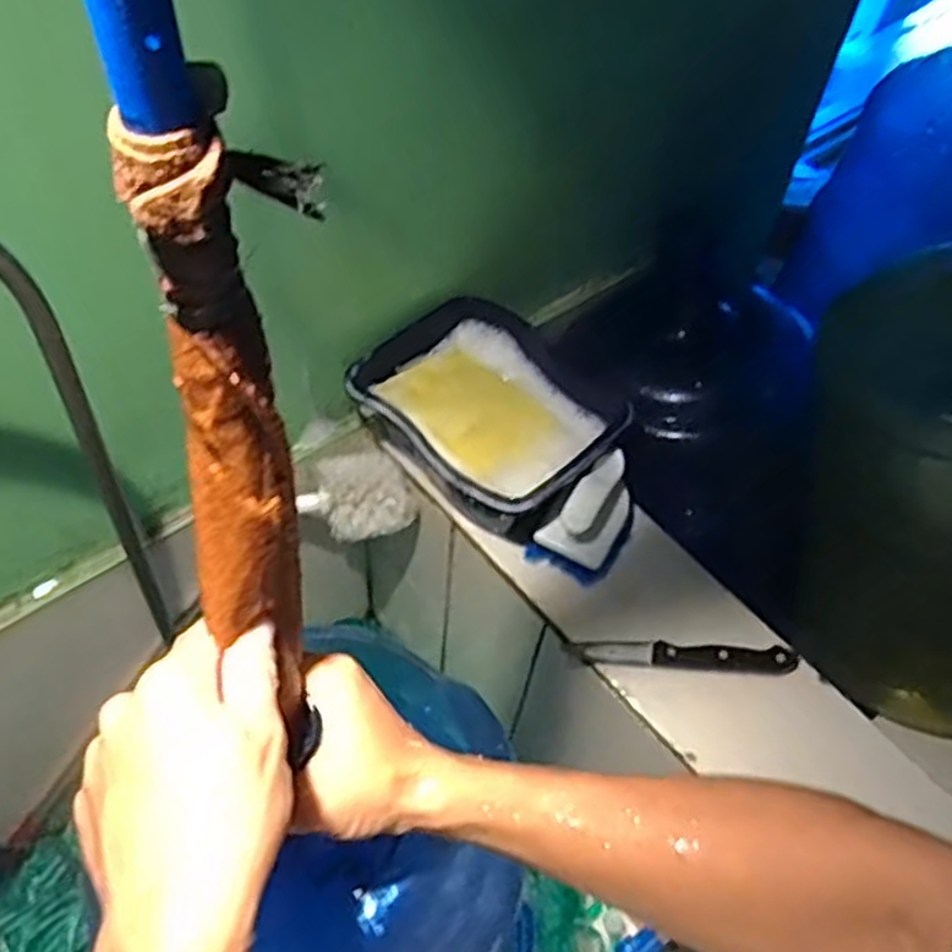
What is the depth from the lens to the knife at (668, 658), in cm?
67.7
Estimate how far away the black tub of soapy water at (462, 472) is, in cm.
75.7
